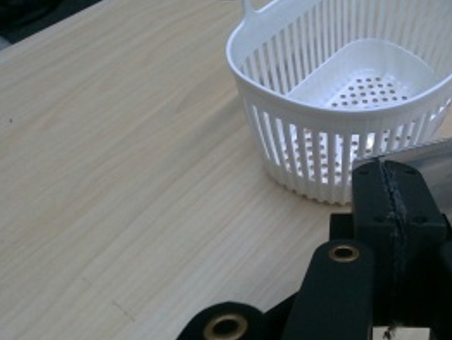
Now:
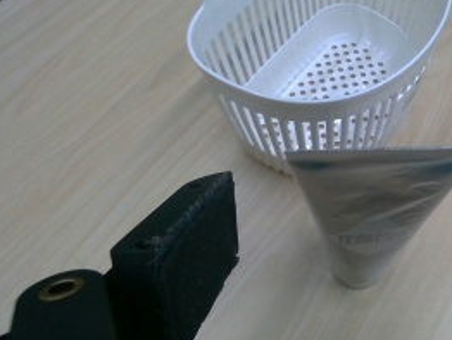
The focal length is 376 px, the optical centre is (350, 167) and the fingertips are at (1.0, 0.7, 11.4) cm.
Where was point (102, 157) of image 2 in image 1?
[122, 175]
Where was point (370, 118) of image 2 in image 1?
[402, 137]
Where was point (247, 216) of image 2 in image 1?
[266, 240]
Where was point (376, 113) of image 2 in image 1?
[409, 132]
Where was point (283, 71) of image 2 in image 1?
[309, 99]
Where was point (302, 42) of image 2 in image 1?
[329, 73]
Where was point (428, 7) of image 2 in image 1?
out of view
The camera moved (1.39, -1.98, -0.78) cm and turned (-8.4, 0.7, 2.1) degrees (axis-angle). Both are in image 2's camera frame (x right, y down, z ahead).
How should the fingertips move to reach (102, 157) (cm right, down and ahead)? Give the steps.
Match in image 1: (122, 175)
Lens distortion: small
With the camera's turn undone = (122, 175) rotated by (8.4, -0.7, -2.1) degrees = (114, 128)
Shift in y = 128 - 157 = -29 px
Pixels from centre = 128 - 167 = -39 px
Depth = (focal length * move down - pixels from centre * move ahead) / shift = (376 * (-1.98) - (-39) * (-0.78)) / (-29) = (-744.48 - 30.42) / (-29) = -774.9 / (-29) = 26.7 cm
Right of the camera: about -17.8 cm
Down from the camera: about -0.7 cm
Offset = (right, down, depth) - fingertips = (-17.8, -0.7, 26.7) - (1.0, 0.7, 11.4) = (-18.8, -1.4, 15.3) cm
Would the fingertips close on that exact spot? no
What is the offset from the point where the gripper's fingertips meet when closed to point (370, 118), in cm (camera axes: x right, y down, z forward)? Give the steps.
Match in image 1: (402, 137)
Lens distortion: small
With the camera's turn undone = (402, 137) rotated by (8.4, -0.7, -2.1) degrees = (396, 79)
Shift in y = 79 - 118 = -39 px
Pixels from centre = 79 - 167 = -88 px
Depth = (focal length * move down - pixels from centre * move ahead) / shift = (376 * (-1.98) - (-88) * (-0.78)) / (-39) = (-744.48 - 68.64) / (-39) = -813.12 / (-39) = 20.8 cm
Right of the camera = (x - centre x) * depth / focal length = (370 - 350) * 20.8 / 376 = 1.1 cm
Down from the camera = (y - centre y) * depth / focal length = (118 - 167) * 20.8 / 376 = -2.7 cm
Offset = (right, down, depth) - fingertips = (1.1, -2.7, 20.8) - (1.0, 0.7, 11.4) = (0.1, -3.4, 9.4) cm
Would the fingertips close on that exact spot? no
